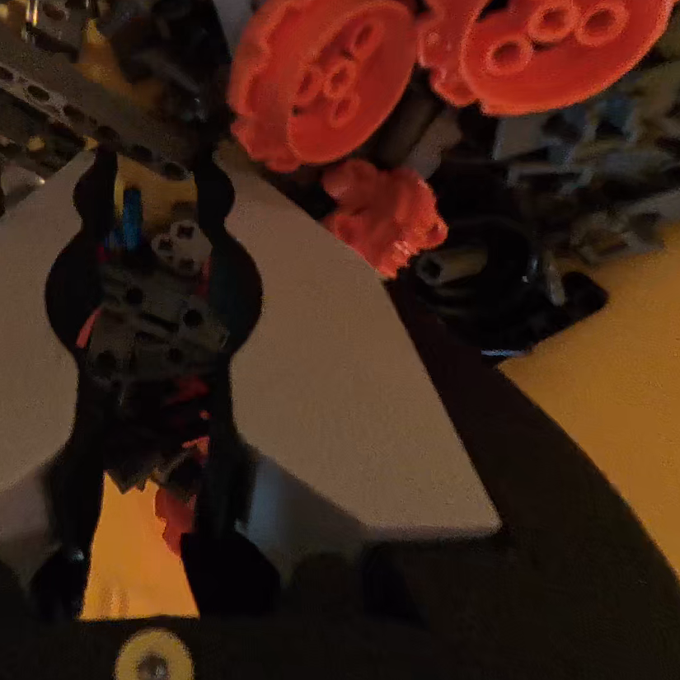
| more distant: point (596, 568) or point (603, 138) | point (603, 138) |
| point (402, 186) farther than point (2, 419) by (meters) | 0.07 |
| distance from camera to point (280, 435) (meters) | 0.08 |
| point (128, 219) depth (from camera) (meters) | 0.14 |
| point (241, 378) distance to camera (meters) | 0.08 |
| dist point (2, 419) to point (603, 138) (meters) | 0.12 |
